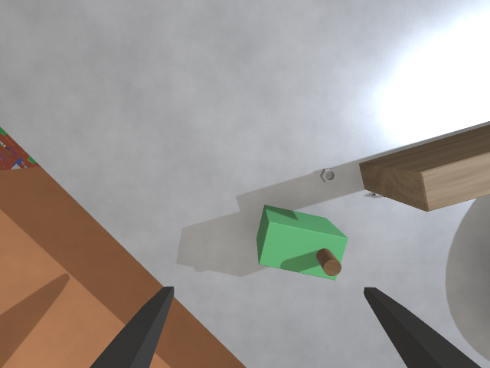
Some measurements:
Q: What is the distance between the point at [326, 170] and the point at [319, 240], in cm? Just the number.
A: 7.0
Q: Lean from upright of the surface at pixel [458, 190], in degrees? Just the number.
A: 90
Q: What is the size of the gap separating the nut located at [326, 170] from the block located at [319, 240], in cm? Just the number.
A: 3.5
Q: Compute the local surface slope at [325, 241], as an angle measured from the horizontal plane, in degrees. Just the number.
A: 0
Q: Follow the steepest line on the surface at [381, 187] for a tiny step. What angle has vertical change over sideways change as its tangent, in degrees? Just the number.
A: 90
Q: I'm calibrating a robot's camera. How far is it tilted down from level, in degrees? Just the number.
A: 81
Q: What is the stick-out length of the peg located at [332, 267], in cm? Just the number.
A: 1.8
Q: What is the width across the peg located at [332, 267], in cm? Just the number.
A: 1.3
